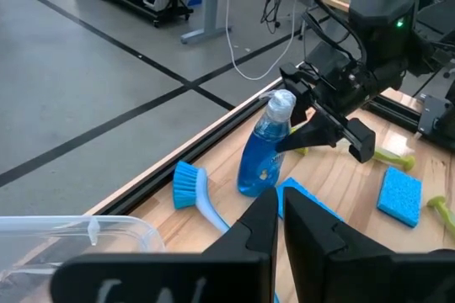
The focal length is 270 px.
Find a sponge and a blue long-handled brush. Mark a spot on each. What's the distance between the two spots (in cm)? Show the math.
Sponge: at (399, 199), depth ~ 44.6 cm
Blue long-handled brush: at (190, 182), depth ~ 36.9 cm
Difference across the image ~ 32.8 cm
Depth difference = 44.6 - 36.9 = 7.7 cm
Distance = sqrt(difference across the image**2 + depth difference**2) = sqrt(32.8**2 + 7.7**2) = 33.7 cm
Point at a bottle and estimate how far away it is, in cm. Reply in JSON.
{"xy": [260, 163], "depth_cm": 36.6}
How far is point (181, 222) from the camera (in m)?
0.357
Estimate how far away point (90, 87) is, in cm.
185.8
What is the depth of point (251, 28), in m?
3.178
